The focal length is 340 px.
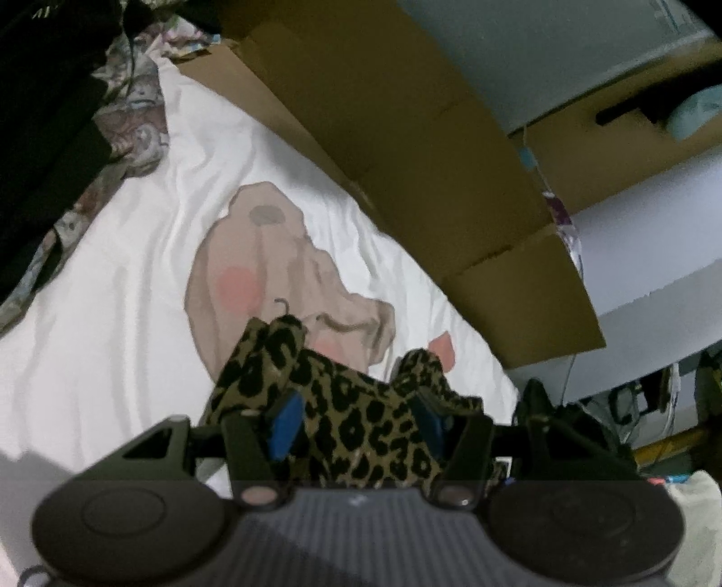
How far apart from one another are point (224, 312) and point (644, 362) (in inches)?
26.82

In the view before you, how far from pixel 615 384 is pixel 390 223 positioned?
0.539 m

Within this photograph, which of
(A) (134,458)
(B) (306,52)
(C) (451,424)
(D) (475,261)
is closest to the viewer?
(A) (134,458)

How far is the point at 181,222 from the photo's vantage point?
0.200 meters

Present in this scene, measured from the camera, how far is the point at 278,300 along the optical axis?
242 millimetres

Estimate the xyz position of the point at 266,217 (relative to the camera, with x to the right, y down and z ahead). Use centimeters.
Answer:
(-7.8, -8.0, 26.2)

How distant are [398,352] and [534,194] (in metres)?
0.284

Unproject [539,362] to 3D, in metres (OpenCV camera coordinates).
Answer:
(0.331, 0.089, 0.553)

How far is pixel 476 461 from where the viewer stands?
69 mm

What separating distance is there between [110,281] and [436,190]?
405mm

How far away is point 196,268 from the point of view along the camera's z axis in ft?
0.655

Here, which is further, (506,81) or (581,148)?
(581,148)

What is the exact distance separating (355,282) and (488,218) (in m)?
0.237

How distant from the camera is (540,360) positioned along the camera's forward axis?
1.676ft

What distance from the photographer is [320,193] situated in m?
0.330

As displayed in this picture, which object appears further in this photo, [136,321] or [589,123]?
[589,123]

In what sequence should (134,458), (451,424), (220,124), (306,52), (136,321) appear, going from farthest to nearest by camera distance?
(306,52) → (220,124) → (136,321) → (451,424) → (134,458)

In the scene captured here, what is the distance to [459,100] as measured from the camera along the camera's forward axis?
0.350m

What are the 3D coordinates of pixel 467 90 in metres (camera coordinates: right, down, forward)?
(0.135, -0.283, 0.340)

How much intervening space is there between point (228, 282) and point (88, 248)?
0.329 feet

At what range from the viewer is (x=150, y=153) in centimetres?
17.4

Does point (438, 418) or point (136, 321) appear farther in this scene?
point (136, 321)

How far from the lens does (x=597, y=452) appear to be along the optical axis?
2.57 inches
